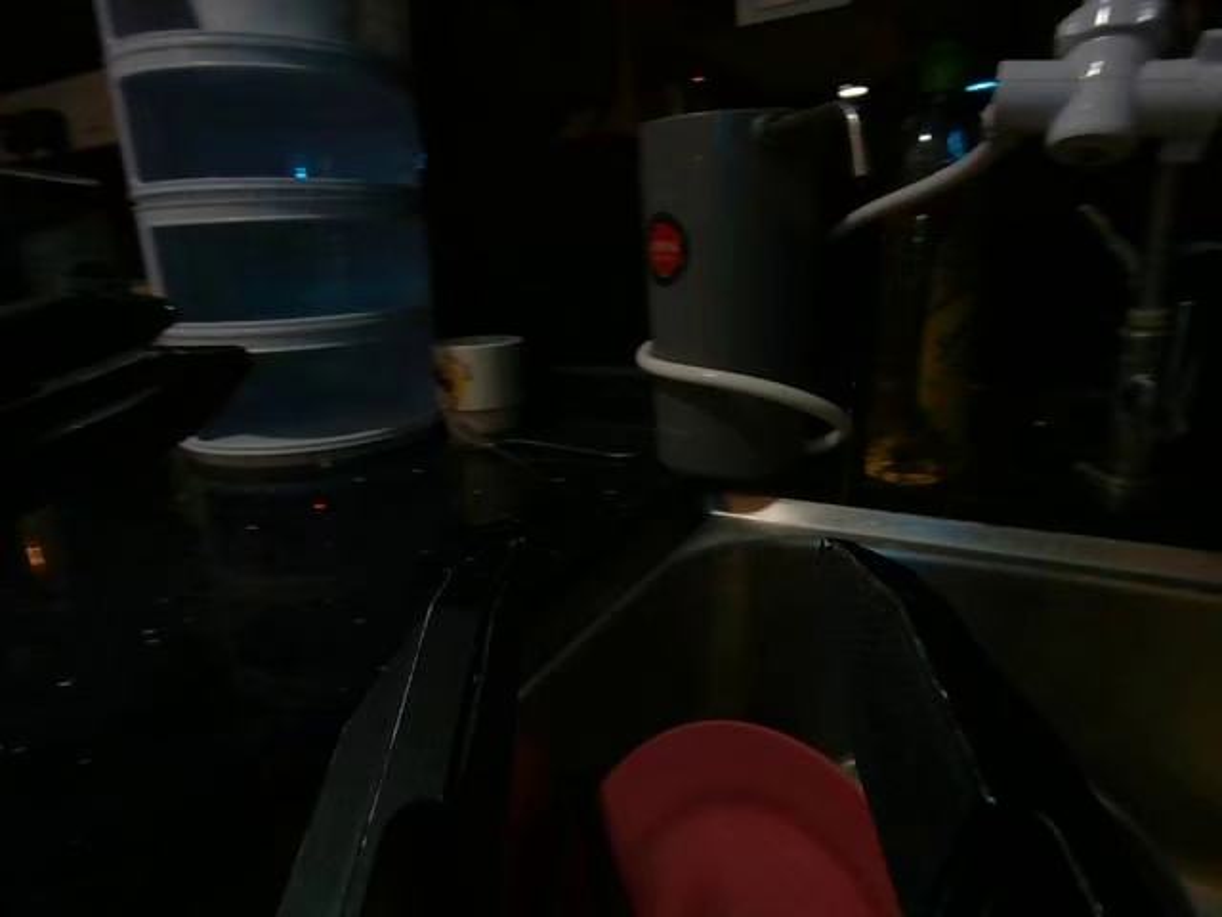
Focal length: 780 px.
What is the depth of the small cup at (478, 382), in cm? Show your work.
Real size ≈ 8.6 cm
Opposite edges: (478, 337), (478, 434)
Size in pixels = 434 - 337 = 97 px
Distance from the camera = focal length * real size / size in pixels = 780 * 8.6 / 97 = 69.2 cm
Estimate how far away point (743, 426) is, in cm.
52.7
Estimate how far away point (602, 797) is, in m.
0.370
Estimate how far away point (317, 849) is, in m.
0.062
